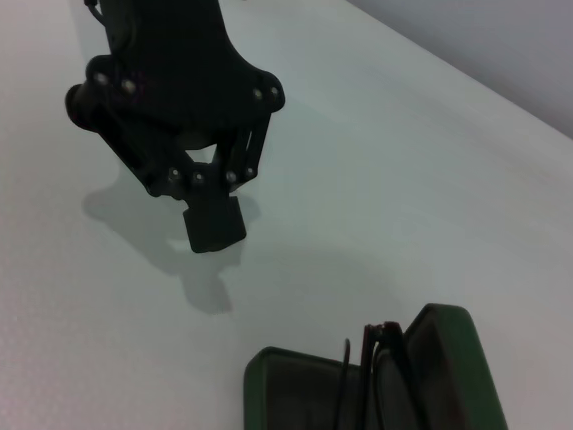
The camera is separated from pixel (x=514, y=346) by 0.449 metres.
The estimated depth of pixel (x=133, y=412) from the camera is 0.271 metres.
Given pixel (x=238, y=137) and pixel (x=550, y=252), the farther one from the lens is pixel (x=550, y=252).
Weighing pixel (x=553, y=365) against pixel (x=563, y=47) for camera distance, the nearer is pixel (x=553, y=365).
